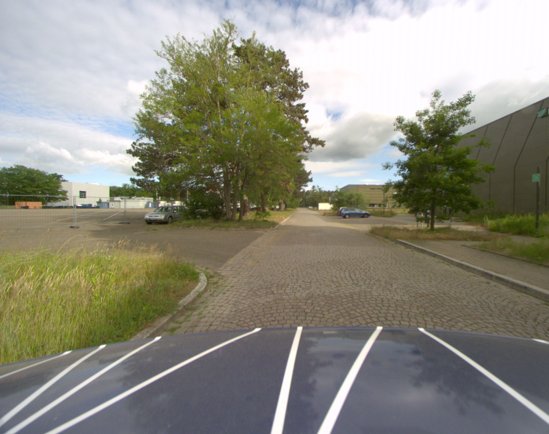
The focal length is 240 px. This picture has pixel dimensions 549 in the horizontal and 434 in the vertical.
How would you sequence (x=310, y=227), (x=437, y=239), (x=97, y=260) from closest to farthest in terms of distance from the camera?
1. (x=97, y=260)
2. (x=437, y=239)
3. (x=310, y=227)

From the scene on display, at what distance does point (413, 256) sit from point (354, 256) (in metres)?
2.23

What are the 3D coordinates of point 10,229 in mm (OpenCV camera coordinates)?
(-15941, 737, 16443)

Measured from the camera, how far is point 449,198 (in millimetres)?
11588

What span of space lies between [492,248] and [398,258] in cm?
339

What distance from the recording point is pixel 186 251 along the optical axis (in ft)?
29.6

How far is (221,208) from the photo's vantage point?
19.5 metres

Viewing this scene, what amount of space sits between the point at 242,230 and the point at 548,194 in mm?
23385

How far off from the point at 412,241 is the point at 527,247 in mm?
3771

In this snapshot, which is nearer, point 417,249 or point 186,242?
point 417,249

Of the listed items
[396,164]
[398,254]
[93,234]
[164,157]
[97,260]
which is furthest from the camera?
[164,157]

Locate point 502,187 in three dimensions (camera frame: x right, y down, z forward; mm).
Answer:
(21879, -2780, 20165)

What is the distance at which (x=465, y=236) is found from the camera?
10.8 m

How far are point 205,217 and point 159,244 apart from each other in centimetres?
1019

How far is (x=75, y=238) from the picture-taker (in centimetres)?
1258

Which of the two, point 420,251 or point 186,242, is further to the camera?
point 186,242

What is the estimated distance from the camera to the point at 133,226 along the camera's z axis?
1888 cm

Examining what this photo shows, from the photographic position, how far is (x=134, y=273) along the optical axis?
4.81 m

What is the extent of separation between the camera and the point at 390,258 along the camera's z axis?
288 inches

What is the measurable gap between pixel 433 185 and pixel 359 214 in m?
22.5

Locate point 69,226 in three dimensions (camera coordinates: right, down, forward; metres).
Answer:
(-14.32, 0.63, 18.55)

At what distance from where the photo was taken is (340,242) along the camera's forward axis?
10597 mm

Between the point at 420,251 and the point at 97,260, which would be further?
the point at 420,251
